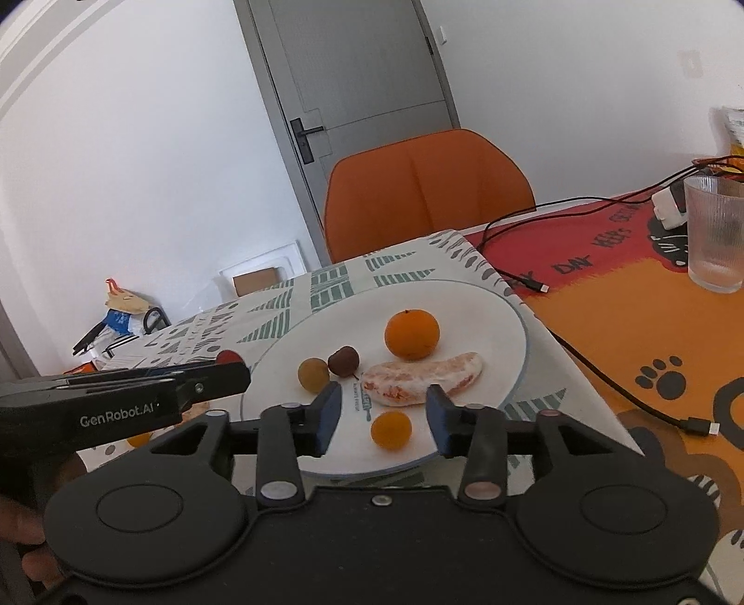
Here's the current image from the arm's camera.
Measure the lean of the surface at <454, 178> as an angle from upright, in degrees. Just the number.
21

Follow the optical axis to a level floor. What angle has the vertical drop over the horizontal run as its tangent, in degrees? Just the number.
26

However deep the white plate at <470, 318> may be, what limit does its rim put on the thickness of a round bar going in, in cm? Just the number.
19

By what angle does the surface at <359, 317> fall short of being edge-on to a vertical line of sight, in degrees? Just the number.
53

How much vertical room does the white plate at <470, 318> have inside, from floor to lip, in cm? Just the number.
3

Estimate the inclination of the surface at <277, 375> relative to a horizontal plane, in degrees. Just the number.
39

